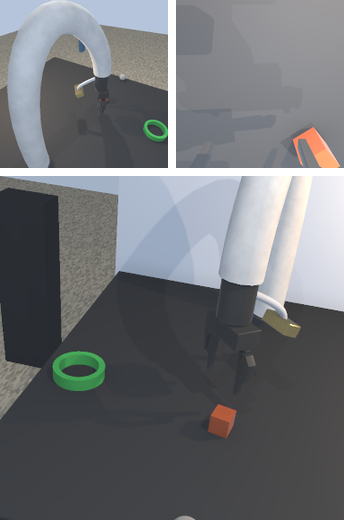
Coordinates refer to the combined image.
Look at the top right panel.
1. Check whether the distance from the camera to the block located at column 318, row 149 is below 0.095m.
No.
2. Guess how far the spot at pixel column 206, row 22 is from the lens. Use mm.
125mm.
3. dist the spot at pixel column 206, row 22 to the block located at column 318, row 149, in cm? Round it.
18cm.
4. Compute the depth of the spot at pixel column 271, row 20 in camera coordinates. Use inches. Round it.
5in.
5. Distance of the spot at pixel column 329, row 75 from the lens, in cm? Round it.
14cm.
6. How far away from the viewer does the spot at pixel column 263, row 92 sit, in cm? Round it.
15cm.
